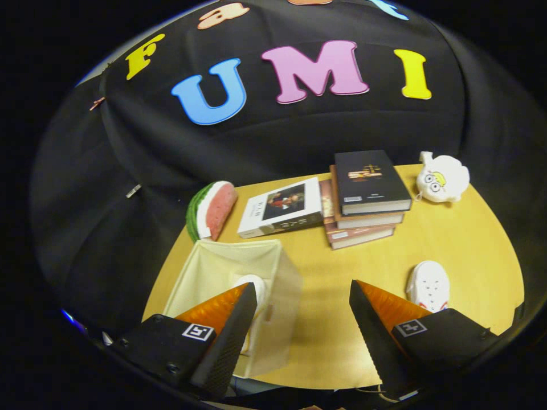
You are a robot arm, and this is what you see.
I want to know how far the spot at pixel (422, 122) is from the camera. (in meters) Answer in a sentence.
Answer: The estimated depth of the spot at pixel (422, 122) from the camera is 0.563 m.
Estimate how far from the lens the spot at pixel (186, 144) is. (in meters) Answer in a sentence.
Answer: The depth of the spot at pixel (186, 144) is 0.804 m.
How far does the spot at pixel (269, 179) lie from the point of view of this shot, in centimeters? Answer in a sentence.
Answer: The spot at pixel (269, 179) has a depth from the camera of 89.7 cm.
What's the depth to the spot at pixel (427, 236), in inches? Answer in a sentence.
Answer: The depth of the spot at pixel (427, 236) is 14.1 in.
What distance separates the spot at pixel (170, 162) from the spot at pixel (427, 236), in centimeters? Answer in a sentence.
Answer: The distance of the spot at pixel (170, 162) from the spot at pixel (427, 236) is about 114.1 cm.
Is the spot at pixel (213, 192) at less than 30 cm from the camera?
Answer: Nope
